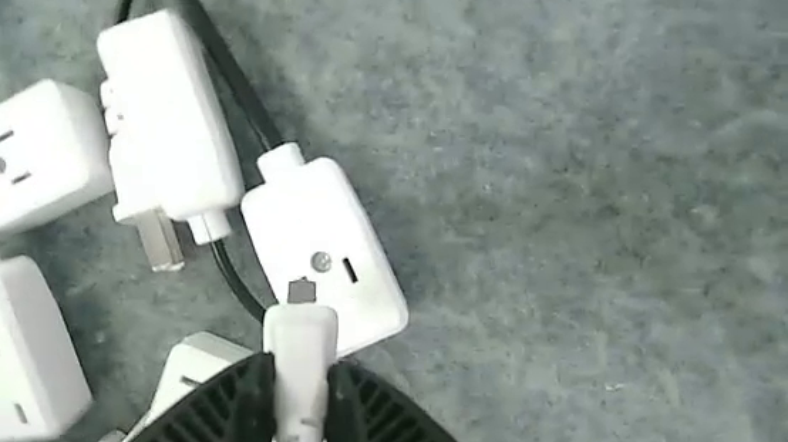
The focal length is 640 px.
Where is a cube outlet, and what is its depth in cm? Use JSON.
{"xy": [22, 154], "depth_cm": 18.3}
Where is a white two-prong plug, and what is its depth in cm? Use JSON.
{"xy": [300, 340], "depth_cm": 13.4}
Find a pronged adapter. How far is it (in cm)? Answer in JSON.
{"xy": [165, 111], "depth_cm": 16.9}
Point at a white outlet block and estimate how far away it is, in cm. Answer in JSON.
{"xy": [340, 239], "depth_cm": 17.1}
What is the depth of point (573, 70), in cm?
17.3
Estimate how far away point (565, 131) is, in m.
0.174
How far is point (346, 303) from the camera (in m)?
0.172
